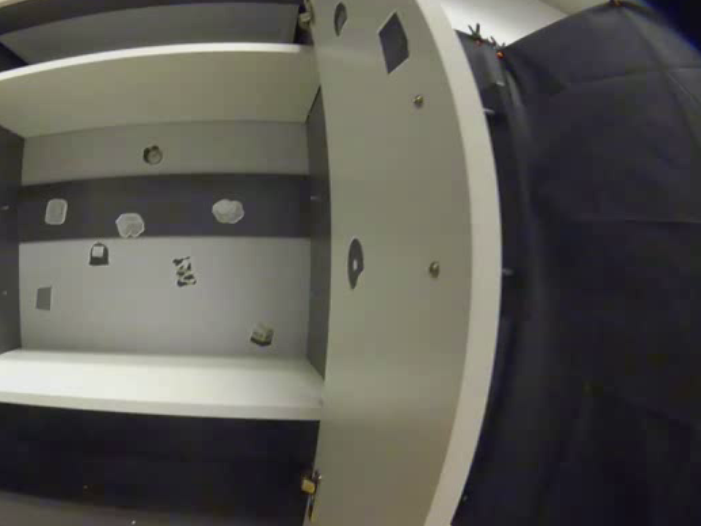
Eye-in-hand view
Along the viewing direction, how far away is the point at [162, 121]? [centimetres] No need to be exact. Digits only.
64
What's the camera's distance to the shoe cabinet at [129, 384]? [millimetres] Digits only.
405
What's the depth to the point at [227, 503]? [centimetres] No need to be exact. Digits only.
47
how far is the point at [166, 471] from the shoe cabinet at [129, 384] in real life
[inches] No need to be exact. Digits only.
9
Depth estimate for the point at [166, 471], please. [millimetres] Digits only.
531
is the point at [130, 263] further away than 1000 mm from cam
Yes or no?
No.
